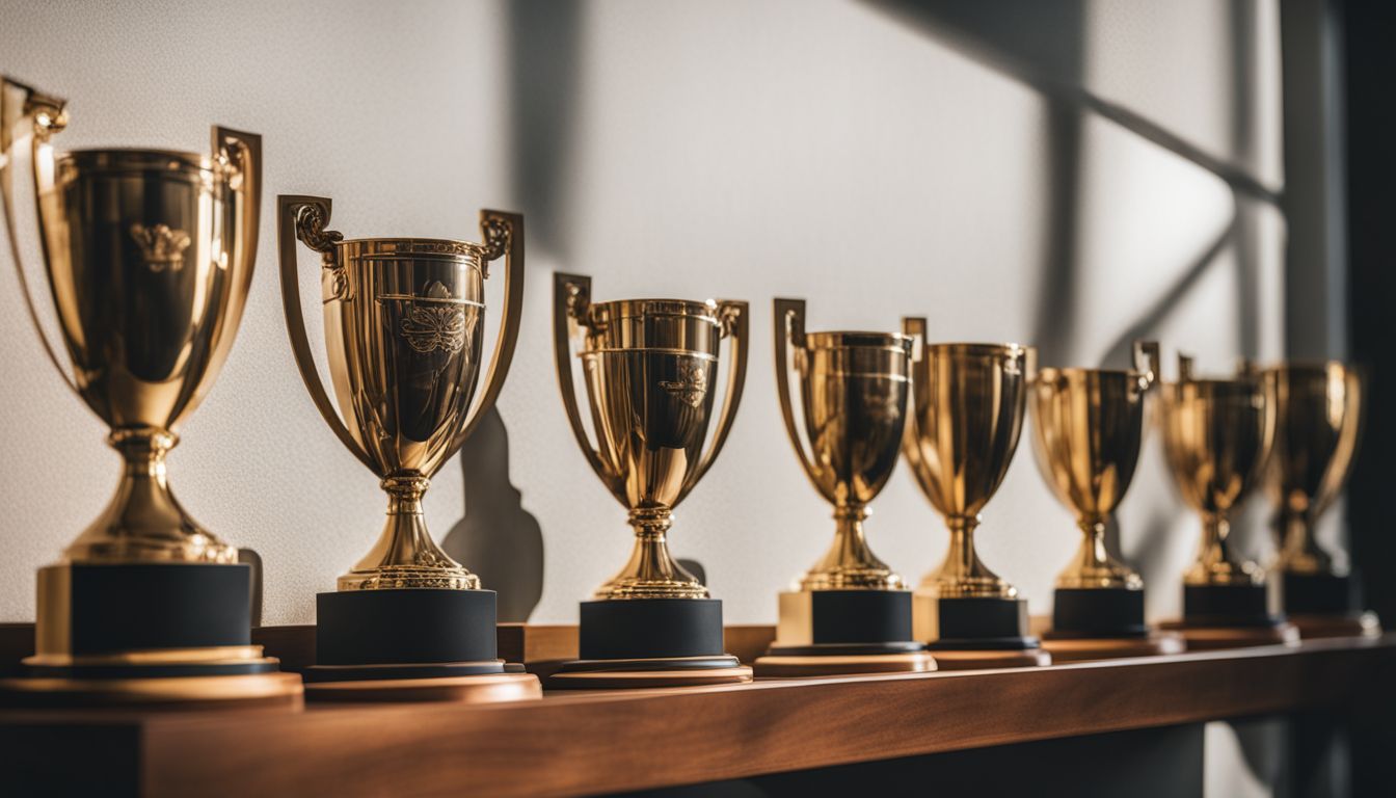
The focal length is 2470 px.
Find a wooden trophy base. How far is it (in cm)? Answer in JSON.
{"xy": [431, 688], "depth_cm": 144.0}
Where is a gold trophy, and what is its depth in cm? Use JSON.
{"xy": [406, 448], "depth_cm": 152.3}
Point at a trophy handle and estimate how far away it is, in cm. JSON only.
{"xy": [321, 242], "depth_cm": 154.3}
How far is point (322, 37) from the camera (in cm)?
168.0
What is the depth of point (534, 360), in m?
1.830
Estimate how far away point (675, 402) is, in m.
1.660
